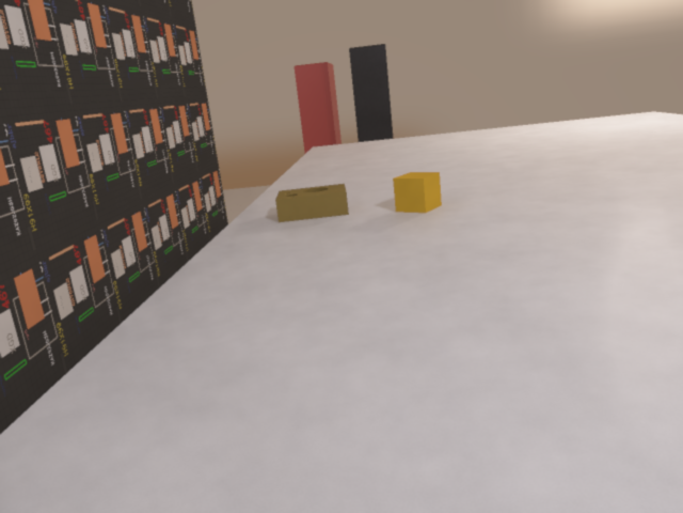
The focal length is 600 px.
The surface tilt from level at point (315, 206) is 90 degrees.
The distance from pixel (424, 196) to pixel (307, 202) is 140 millimeters.
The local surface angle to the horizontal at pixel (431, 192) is 90 degrees.
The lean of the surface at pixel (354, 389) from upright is 90 degrees.
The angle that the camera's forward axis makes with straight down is 74 degrees.
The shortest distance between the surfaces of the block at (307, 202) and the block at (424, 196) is 57 millimeters.
